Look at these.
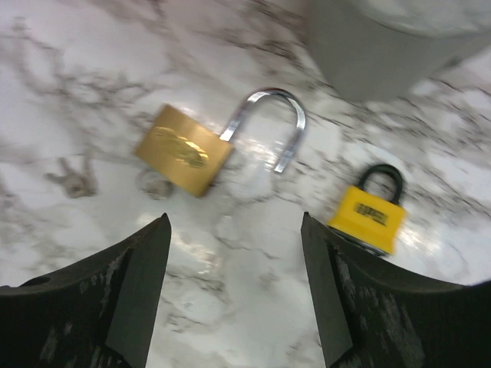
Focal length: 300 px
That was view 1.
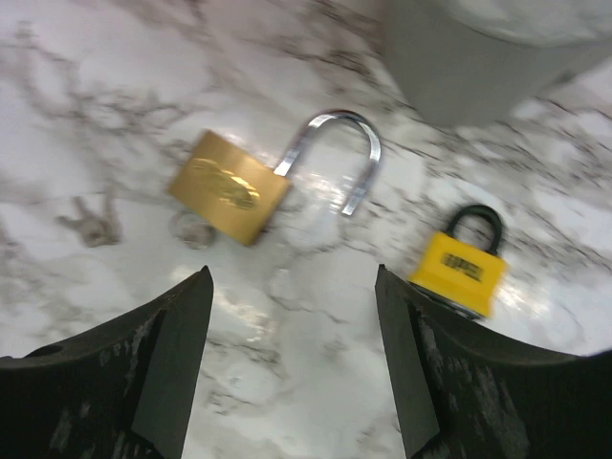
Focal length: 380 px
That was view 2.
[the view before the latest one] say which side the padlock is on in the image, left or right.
Right
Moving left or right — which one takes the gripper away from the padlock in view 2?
Left
